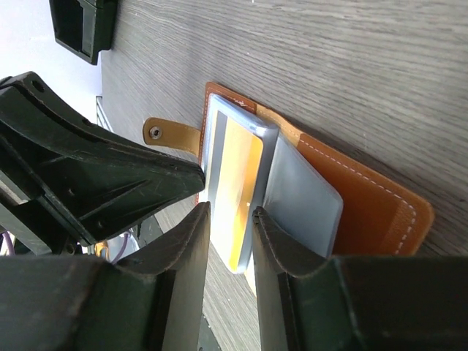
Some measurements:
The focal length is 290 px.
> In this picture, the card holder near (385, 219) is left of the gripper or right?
Right.
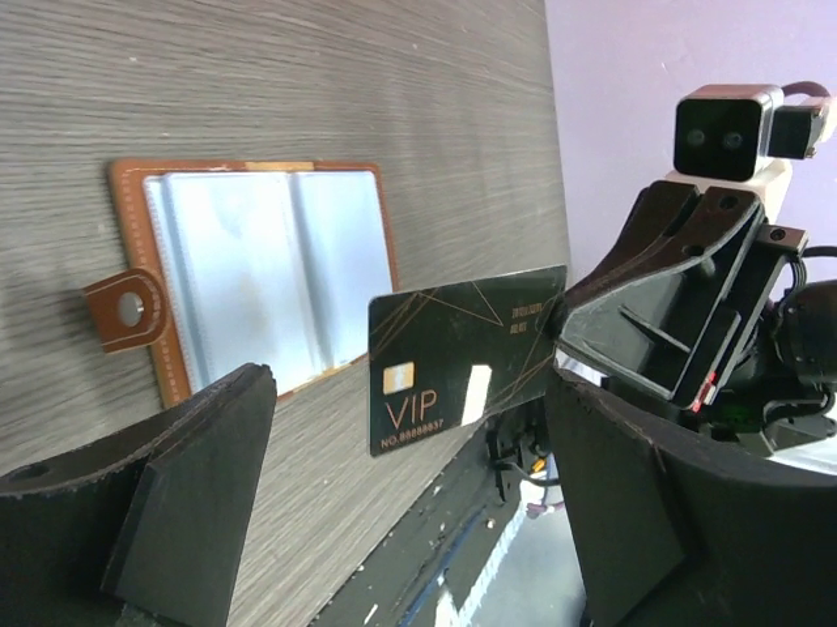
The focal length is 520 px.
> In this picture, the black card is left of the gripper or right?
Right.
